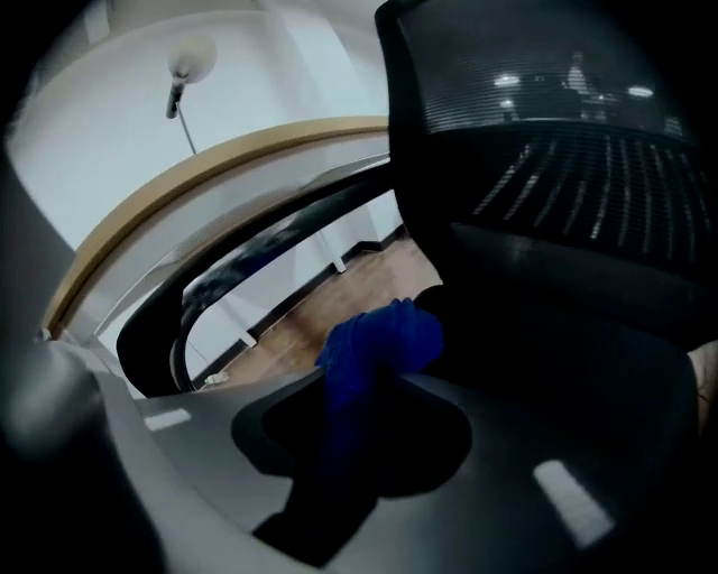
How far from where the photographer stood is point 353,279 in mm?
1294

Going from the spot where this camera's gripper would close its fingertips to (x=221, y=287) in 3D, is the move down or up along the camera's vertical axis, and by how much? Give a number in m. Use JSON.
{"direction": "up", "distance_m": 0.050}

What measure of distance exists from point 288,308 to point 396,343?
130.3 cm

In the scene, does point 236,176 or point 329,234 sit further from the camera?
point 329,234

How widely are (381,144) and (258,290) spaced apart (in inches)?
45.02

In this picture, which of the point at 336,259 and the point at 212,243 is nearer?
the point at 212,243

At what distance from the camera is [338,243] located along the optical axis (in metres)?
1.433

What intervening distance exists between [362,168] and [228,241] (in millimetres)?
146

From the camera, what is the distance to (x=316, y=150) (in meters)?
0.226

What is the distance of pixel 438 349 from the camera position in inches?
4.29

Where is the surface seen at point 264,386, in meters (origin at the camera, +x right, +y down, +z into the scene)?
(-0.042, 0.047, 0.065)

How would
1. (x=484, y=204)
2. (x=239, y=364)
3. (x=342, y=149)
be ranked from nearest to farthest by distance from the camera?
(x=484, y=204) < (x=342, y=149) < (x=239, y=364)

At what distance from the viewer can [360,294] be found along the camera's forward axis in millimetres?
1129

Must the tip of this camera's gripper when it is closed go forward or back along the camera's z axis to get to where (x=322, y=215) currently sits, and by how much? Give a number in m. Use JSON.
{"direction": "forward", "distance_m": 0.038}

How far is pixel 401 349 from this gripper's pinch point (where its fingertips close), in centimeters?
3.8

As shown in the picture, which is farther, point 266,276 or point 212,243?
point 266,276

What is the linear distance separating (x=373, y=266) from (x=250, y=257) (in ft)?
4.138

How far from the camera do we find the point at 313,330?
1012 mm

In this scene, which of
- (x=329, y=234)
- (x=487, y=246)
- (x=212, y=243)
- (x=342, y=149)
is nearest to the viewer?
(x=212, y=243)

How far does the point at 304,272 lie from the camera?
1309mm

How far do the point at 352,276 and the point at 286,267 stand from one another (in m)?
0.513

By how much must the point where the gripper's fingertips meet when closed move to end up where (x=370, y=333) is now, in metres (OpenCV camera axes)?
(0.016, -0.022, -0.004)

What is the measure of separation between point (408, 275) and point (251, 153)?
3.505ft

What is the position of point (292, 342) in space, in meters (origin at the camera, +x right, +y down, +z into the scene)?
(-0.396, 0.369, 0.984)

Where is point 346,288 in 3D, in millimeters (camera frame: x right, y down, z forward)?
(-73, 41, 1241)

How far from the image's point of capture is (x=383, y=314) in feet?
0.365

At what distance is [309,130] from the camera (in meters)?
0.185
